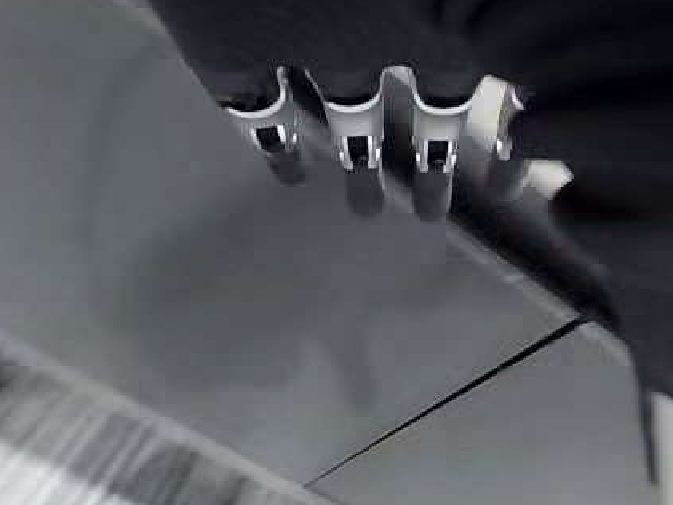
Q: farther from camera: the surface at (x=344, y=117) than the surface at (x=328, y=40)?
A: yep
Q: Depth reading at the surface at (x=229, y=26)? [inches]
A: The surface at (x=229, y=26) sits about 3 inches away.
Q: Need the farther of the surface at (x=45, y=406) and the surface at (x=378, y=58) from the camera.
A: The surface at (x=45, y=406), I'd say.
Q: Under 60 inches from the camera, the surface at (x=8, y=461)?
A: yep
Q: Would you say the surface at (x=659, y=366) lies more than 1 inch from where the camera is?
A: yep
